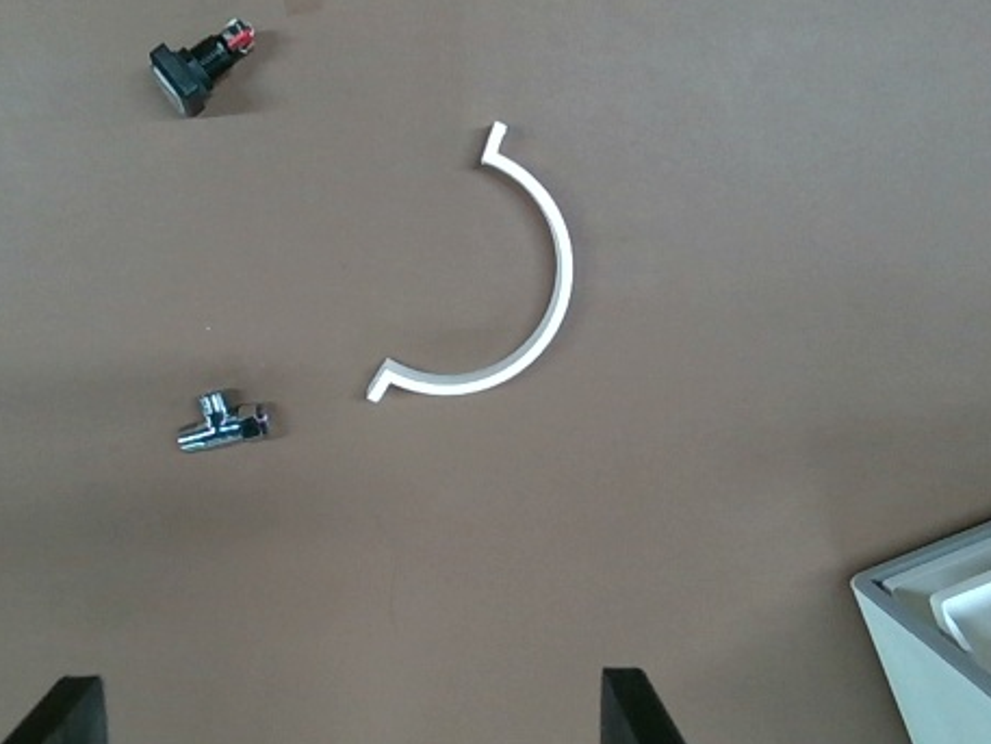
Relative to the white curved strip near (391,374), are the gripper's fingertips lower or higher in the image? lower
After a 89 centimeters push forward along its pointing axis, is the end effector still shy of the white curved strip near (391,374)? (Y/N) N
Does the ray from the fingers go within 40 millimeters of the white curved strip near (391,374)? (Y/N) Y
